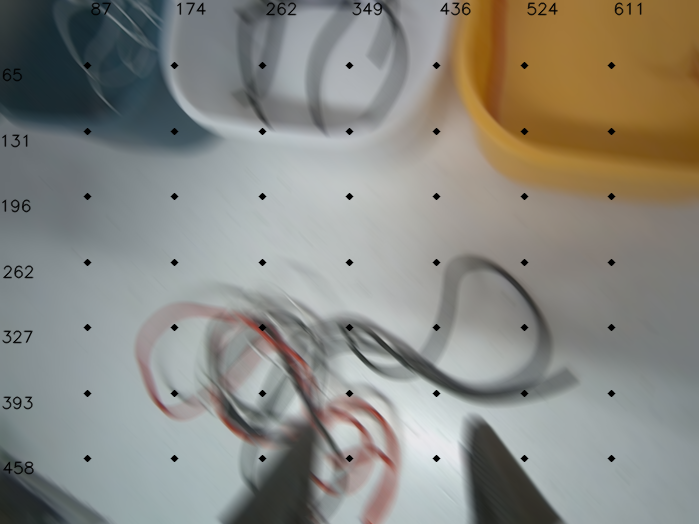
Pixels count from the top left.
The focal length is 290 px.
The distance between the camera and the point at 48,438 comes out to 30.4 cm.
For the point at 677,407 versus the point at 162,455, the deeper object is the point at 162,455.
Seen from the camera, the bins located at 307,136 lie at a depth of 15.4 cm.
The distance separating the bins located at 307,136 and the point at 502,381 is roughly 16.9 cm.
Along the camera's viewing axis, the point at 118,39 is 30.3 cm out.
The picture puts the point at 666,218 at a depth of 14.2 cm.
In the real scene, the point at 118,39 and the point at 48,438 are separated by 35.6 cm, point to point.
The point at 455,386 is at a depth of 17.3 cm.
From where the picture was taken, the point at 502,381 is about 16.4 cm away.
